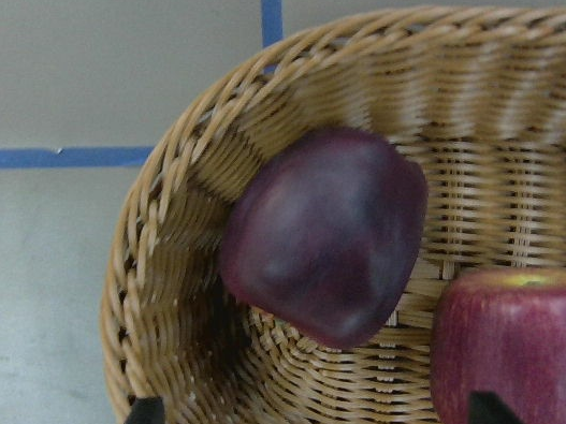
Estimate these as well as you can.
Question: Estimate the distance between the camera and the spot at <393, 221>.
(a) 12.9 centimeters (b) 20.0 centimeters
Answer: b

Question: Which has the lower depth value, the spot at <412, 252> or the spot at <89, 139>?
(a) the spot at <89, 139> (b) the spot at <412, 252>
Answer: b

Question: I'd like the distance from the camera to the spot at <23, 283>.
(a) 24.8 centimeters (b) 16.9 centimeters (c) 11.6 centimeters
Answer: a

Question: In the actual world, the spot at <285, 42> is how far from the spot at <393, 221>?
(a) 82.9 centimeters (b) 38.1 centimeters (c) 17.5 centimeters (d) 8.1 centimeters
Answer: d

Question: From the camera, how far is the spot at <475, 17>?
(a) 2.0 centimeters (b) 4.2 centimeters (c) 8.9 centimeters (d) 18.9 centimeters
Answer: d

